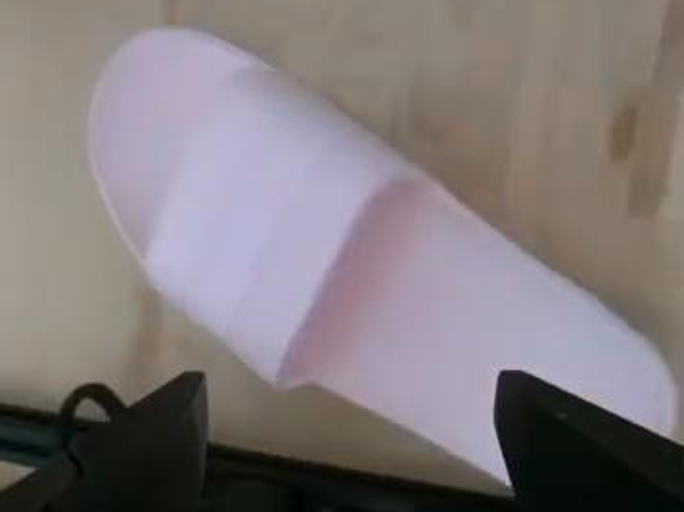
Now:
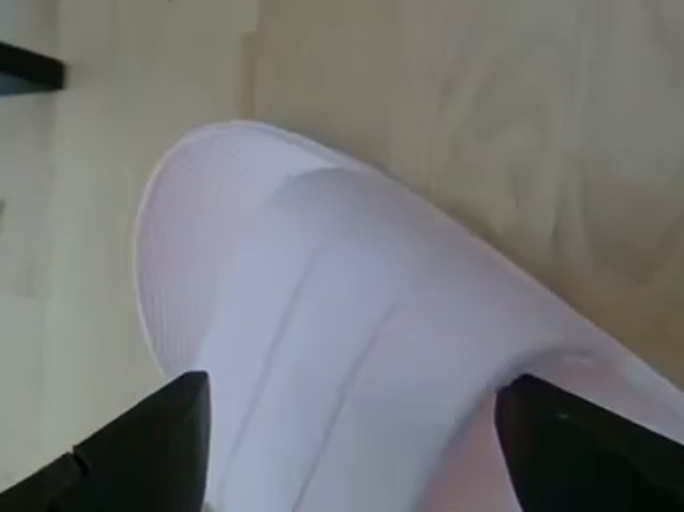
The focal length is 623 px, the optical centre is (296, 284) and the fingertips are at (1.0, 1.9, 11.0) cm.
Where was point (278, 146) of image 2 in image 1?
[213, 52]
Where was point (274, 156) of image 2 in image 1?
[211, 61]
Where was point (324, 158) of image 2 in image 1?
[245, 60]
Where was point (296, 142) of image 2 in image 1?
[224, 48]
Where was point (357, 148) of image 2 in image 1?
[262, 50]
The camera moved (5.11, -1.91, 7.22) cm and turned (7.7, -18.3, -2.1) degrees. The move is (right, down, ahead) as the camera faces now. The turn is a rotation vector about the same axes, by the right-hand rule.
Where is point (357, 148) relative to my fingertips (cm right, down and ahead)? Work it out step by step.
Same point in image 1: (262, 50)
Lens distortion: small
With the camera's turn undone = (262, 50) rotated by (-7.7, 18.3, 2.1) degrees = (470, 138)
Disparity in x = 470 - 357 = 113 px
Pixels from centre = 470 - 296 = 174 px
Depth = (focal length * move right - pixels from centre * move ahead) / disparity = (623 * 5.11 - 174 * 7.22) / 113 = (3183.53 - 1256.28) / 113 = 1927.25 / 113 = 17.1 cm
Right of the camera = (x - centre x) * depth / focal length = (357 - 296) * 17.1 / 623 = 1.7 cm
Down from the camera = (y - centre y) * depth / focal length = (148 - 284) * 17.1 / 623 = -3.7 cm
Offset = (right, down, depth) - fingertips = (1.7, -3.7, 17.1) - (1.0, 1.9, 11.0) = (0.7, -5.6, 6.1) cm
Between the fingers? no
